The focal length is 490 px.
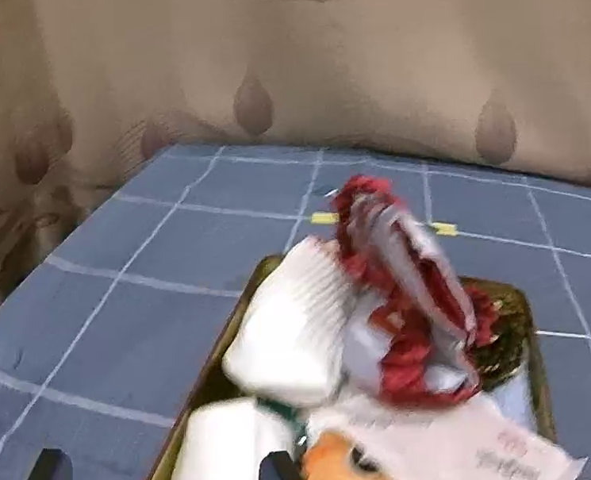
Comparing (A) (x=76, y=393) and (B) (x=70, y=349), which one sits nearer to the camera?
(A) (x=76, y=393)

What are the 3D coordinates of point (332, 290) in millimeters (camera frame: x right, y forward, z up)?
(19, 246, -25)

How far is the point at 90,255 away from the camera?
0.40 meters

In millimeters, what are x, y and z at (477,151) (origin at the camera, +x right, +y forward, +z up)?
(217, 542, 109)

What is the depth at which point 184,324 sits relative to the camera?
335 millimetres

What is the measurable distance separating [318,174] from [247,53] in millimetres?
163

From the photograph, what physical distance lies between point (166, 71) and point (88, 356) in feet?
1.32

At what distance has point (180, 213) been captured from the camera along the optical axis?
0.47 m

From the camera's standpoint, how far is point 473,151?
0.54 metres

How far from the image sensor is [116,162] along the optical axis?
2.092 ft

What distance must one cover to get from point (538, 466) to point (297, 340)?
4.91 inches

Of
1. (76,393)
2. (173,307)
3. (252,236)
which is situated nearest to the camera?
(76,393)

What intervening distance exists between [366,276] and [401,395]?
0.06 m

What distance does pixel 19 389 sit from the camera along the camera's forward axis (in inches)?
10.73

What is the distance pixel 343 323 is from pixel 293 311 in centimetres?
2.5

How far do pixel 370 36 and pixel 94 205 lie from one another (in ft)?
1.44

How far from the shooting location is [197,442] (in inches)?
7.56

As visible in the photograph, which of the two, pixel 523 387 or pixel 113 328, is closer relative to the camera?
pixel 523 387

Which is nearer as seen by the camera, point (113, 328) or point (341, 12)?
point (113, 328)

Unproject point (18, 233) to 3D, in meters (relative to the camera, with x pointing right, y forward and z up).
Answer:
(-0.435, 0.686, 0.022)

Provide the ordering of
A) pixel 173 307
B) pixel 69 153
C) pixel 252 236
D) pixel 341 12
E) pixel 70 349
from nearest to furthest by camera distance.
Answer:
pixel 70 349, pixel 173 307, pixel 252 236, pixel 341 12, pixel 69 153

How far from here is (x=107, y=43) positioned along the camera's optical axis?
0.54 meters

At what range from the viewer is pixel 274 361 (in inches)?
8.86
